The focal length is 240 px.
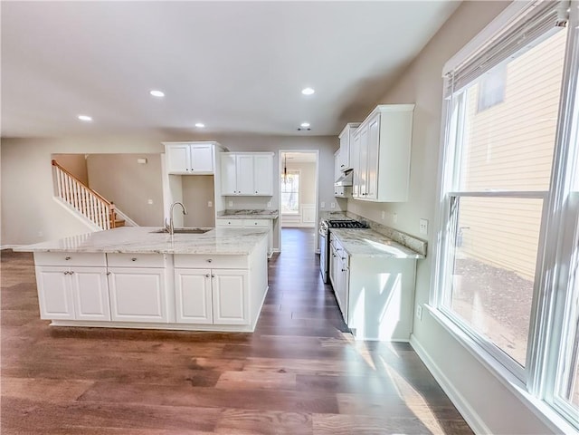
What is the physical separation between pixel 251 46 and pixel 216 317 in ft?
8.37

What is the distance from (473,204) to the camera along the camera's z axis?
1.65 m

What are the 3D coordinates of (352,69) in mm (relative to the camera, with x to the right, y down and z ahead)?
(649, -1527, 2512)

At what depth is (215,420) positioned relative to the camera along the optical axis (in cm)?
154

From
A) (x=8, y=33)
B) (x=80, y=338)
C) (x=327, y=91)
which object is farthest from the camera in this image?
(x=327, y=91)

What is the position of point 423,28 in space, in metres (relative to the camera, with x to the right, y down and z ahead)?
(1.04, -1.47, 1.89)

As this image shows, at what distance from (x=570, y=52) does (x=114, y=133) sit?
670 centimetres

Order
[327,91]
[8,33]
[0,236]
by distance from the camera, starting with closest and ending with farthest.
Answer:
[8,33] → [327,91] → [0,236]

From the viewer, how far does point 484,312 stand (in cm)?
154

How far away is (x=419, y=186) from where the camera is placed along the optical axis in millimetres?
2234

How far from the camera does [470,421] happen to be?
149cm

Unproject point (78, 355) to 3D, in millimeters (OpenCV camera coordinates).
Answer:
(-1862, 1216, 2145)

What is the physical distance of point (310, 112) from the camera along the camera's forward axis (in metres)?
3.86

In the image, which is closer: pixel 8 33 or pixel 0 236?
pixel 8 33

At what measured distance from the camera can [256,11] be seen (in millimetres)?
1698

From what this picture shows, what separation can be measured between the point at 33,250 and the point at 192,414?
2163 millimetres

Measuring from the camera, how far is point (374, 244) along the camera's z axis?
8.36ft

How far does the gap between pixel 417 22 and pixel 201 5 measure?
61.7 inches

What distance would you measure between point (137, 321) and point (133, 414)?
3.69 feet

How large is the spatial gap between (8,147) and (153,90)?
5478 mm

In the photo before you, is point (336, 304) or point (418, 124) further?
point (336, 304)

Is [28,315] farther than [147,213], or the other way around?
[147,213]

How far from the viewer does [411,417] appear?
1560 mm
